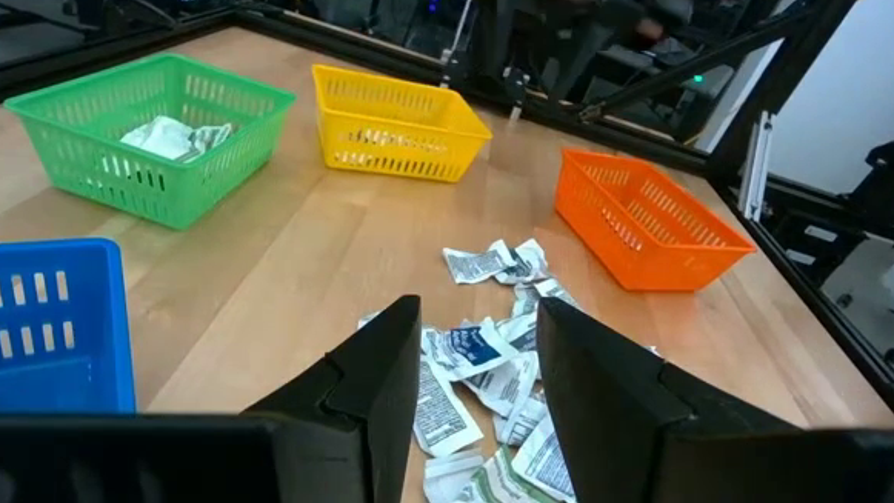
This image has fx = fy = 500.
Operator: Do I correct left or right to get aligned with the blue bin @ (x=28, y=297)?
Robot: Left
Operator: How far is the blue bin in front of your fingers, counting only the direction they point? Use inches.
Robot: 3.3 inches
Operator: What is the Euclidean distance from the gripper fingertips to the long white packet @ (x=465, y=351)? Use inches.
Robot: 6.9 inches
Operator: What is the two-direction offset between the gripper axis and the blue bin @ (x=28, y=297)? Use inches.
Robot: Left 6.9 inches, then down 1.5 inches
